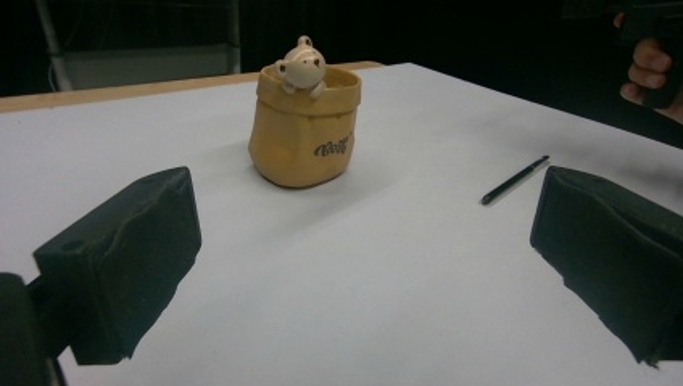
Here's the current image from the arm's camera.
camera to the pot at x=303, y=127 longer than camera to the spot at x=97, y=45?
No
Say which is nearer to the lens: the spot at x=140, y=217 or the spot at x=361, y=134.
The spot at x=140, y=217
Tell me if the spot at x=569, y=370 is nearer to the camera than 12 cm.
No
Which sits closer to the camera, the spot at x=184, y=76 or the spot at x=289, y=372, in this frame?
The spot at x=289, y=372
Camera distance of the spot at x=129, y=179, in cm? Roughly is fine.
~25 cm
